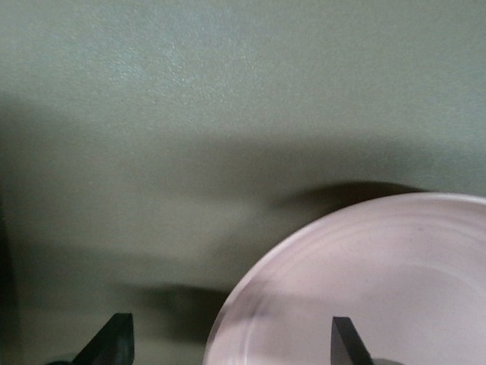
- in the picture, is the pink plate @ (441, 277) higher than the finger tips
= yes
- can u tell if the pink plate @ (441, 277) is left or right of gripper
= right
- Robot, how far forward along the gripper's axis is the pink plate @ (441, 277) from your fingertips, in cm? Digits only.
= 1.8
